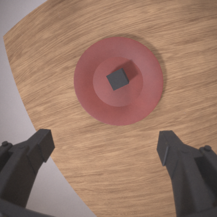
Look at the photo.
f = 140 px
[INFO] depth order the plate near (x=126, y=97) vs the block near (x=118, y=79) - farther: the plate
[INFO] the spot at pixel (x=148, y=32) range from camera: 28.8 centimetres
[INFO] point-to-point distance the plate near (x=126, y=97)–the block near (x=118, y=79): 6.4 centimetres
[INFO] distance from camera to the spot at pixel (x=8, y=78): 127.1 centimetres
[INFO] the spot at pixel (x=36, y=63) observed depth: 36.9 centimetres
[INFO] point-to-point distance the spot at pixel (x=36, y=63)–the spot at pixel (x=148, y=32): 32.2 centimetres
